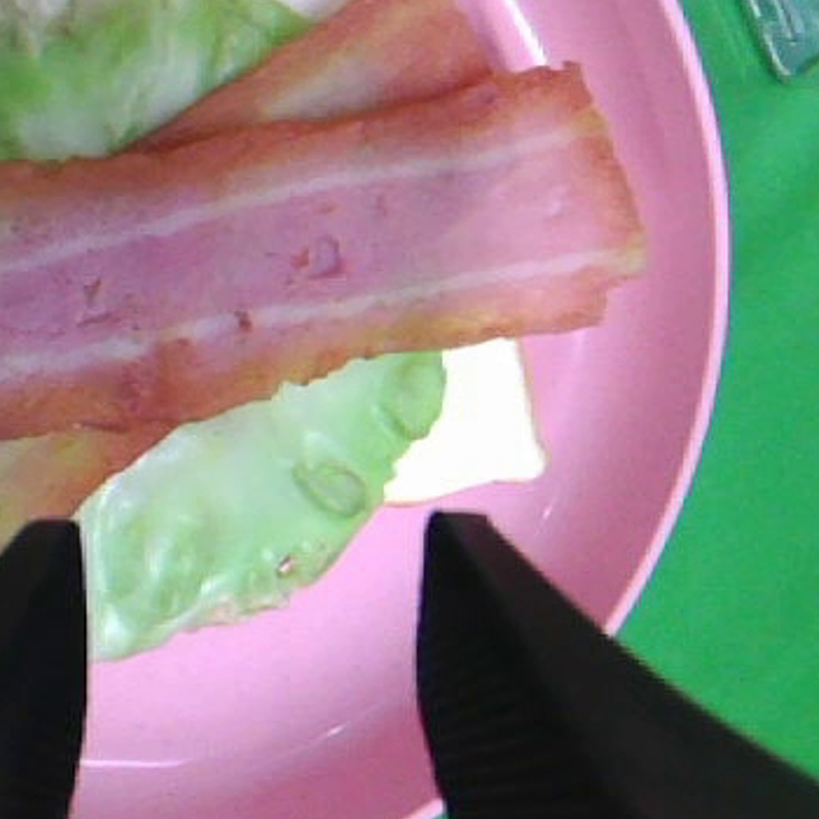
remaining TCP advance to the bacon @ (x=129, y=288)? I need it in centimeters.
The bacon @ (x=129, y=288) is 6.9 centimeters ahead.
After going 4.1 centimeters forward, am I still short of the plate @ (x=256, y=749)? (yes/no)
Yes.
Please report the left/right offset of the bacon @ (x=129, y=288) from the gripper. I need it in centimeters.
Should be 1.8 centimeters left.
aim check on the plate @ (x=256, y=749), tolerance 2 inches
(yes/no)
No.
